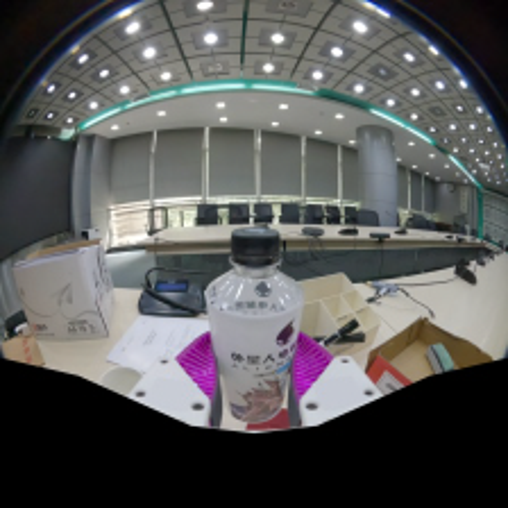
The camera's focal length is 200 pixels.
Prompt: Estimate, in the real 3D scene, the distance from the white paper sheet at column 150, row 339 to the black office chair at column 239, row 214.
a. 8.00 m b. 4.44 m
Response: b. 4.44 m

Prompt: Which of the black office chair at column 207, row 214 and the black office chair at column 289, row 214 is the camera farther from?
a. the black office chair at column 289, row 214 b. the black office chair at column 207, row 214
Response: a. the black office chair at column 289, row 214

